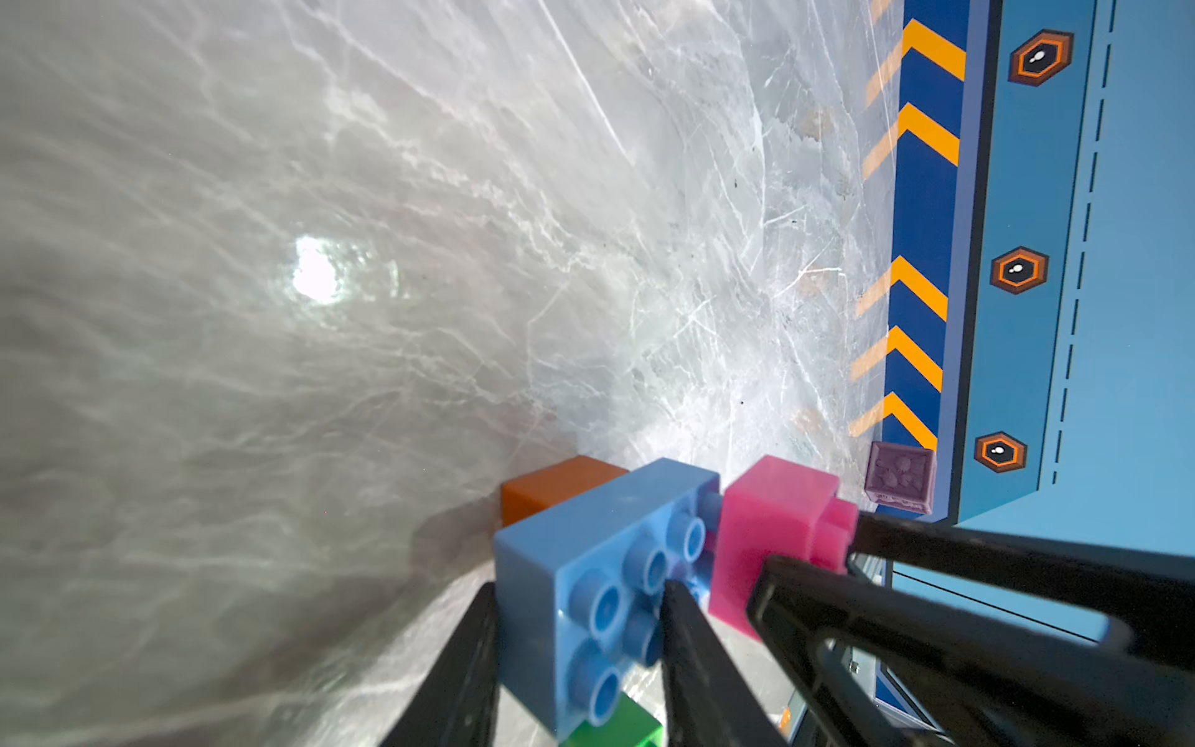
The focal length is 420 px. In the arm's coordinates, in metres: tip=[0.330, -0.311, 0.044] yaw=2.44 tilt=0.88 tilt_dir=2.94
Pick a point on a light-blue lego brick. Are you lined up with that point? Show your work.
Light-blue lego brick: pixel (596, 568)
Going straight down, the gripper lands at: (585, 604)
Error right in the image ≈ -0.009 m (as if seen from straight overhead; perspective puts the point's pixel right of the landing spot)
Error up in the image ≈ 0.015 m
Image right, in the arm's axes = (cos(yaw), sin(yaw)) = (cos(2.44), sin(2.44)) = (-0.764, 0.645)
Image up, in the arm's axes = (-sin(yaw), cos(yaw)) = (-0.645, -0.764)
Move = error right × image right + error up × image up = -0.009 × (-0.764, 0.645) + 0.015 × (-0.645, -0.764) = (-0.003, -0.017) m
New position = tip + move = (0.330, -0.311) + (-0.003, -0.017) = (0.327, -0.328) m
Distance to move = √((-0.003)² + (-0.017)²) = 0.017 m
Lined up (within 0.02 m)? 0.017 < 0.02, so yes
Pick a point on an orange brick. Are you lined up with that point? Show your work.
Orange brick: pixel (551, 484)
Going straight down, the gripper lands at: (585, 604)
Error right in the image ≈ 0.007 m (as if seen from straight overhead; perspective puts the point's pixel left of the landing spot)
Error up in the image ≈ 0.019 m
Image right, in the arm's axes = (cos(yaw), sin(yaw)) = (cos(2.44), sin(2.44)) = (-0.764, 0.645)
Image up, in the arm's axes = (-sin(yaw), cos(yaw)) = (-0.645, -0.764)
Move = error right × image right + error up × image up = 0.007 × (-0.764, 0.645) + 0.019 × (-0.645, -0.764) = (-0.018, -0.010) m
New position = tip + move = (0.330, -0.311) + (-0.018, -0.010) = (0.312, -0.321) m
Distance to move = √((-0.018)² + (-0.010)²) = 0.021 m
Lined up (within 0.02 m)? 0.021 ≥ 0.02, so no
